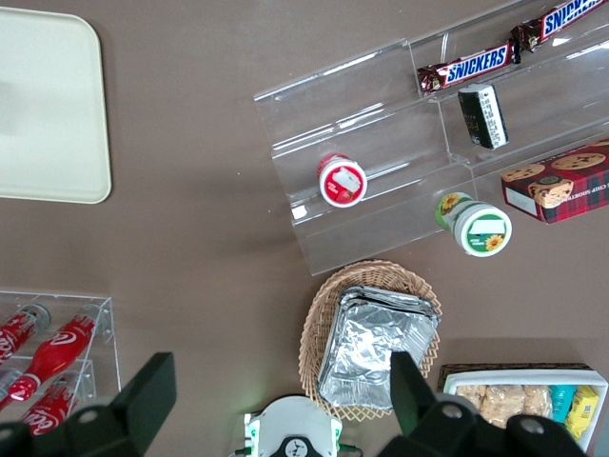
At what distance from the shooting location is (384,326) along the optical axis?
1.875 ft

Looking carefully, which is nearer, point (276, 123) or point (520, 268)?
point (276, 123)

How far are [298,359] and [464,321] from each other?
30.5 centimetres

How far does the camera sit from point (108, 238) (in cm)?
59.6

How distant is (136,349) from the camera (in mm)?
662

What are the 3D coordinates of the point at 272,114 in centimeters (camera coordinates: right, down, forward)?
(-5.5, -16.1, 54.6)

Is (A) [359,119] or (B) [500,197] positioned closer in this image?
(B) [500,197]

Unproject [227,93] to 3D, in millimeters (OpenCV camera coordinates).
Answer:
(-117, -187, 536)

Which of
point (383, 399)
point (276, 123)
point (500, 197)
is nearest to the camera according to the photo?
point (500, 197)

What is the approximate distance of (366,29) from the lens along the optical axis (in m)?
0.519

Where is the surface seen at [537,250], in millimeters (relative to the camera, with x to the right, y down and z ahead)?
(379, 42, 635)

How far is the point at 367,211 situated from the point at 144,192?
1.126ft

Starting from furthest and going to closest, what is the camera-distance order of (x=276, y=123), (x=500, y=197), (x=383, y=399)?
1. (x=383, y=399)
2. (x=276, y=123)
3. (x=500, y=197)

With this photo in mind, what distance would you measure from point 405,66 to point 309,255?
29.9 cm

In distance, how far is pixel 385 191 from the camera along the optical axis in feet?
1.924

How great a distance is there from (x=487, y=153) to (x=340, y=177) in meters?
0.245

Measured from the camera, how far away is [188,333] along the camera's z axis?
2.150 feet

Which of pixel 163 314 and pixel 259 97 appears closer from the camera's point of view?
pixel 259 97

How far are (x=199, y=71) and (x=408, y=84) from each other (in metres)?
0.296

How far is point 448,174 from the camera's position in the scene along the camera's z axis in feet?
1.782

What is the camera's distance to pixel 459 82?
47.6 centimetres

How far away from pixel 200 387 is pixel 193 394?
2.2 centimetres

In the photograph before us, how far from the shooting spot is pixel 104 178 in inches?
22.17
